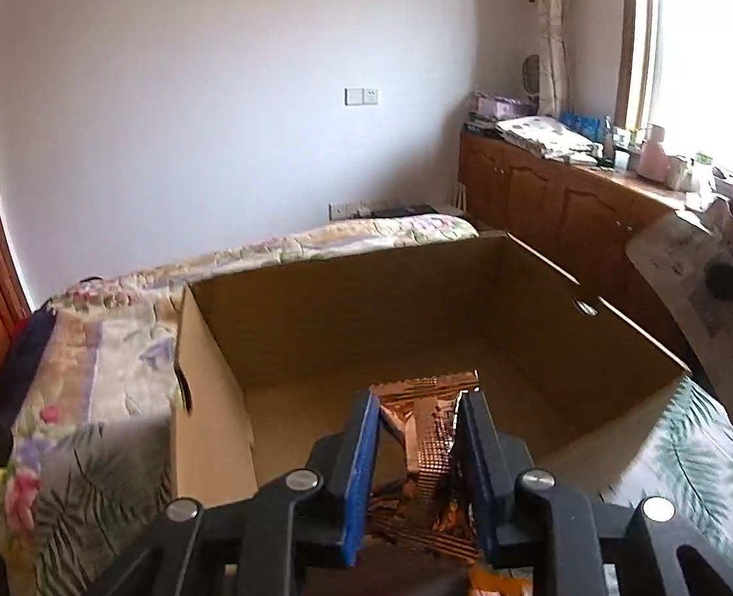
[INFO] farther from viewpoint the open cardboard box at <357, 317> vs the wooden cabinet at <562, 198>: The wooden cabinet.
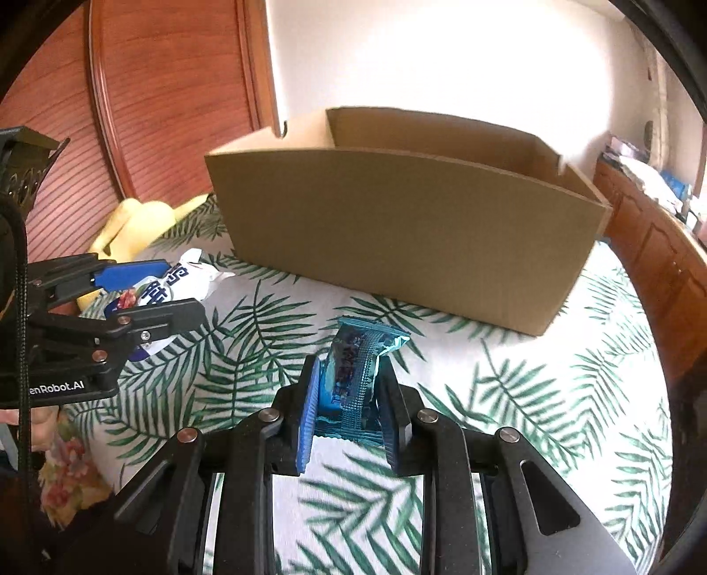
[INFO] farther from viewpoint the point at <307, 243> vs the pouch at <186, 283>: The point at <307, 243>.
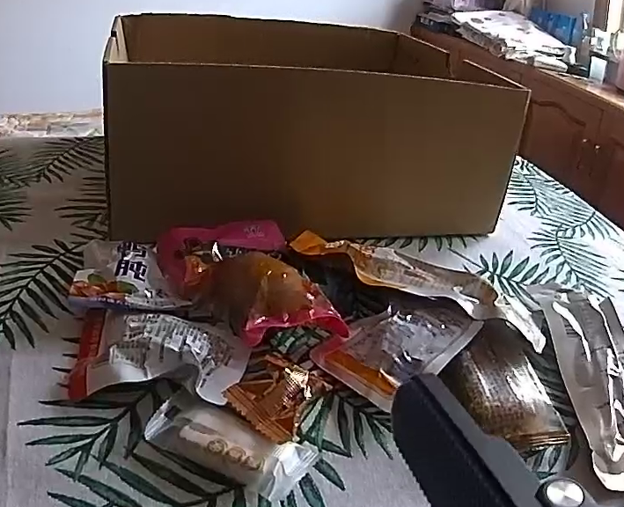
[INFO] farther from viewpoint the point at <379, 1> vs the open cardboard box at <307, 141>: The point at <379, 1>.
